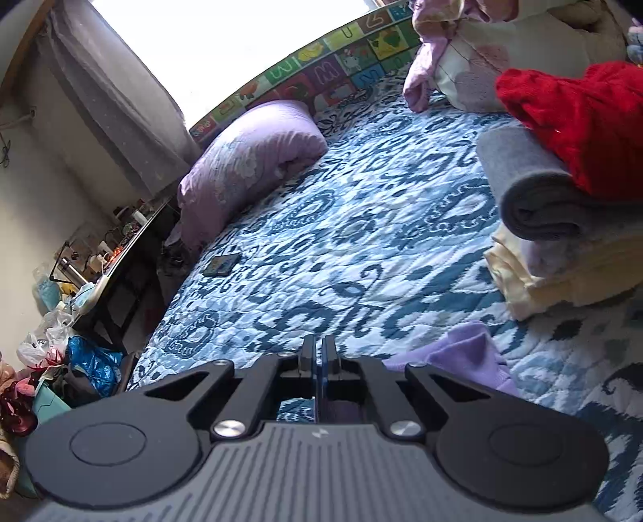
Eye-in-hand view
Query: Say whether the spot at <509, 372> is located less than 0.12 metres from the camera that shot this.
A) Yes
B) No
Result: B
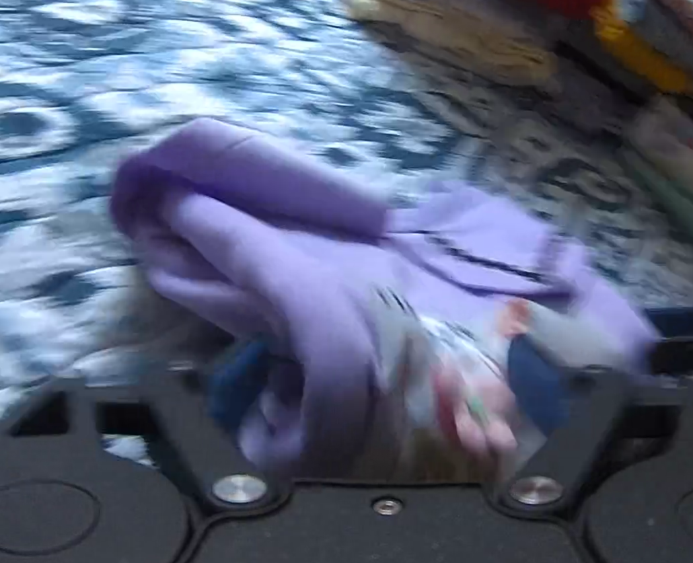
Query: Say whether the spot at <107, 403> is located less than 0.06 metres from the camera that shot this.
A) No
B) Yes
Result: A
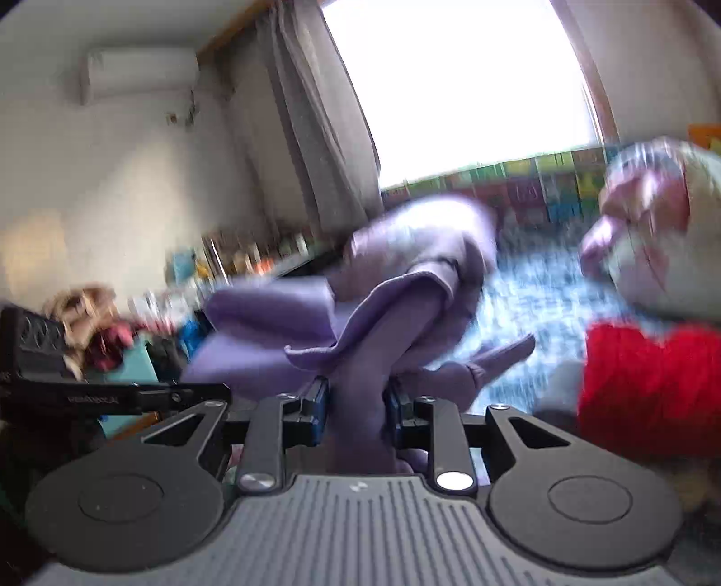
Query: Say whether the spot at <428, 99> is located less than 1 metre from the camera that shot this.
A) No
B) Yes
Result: A
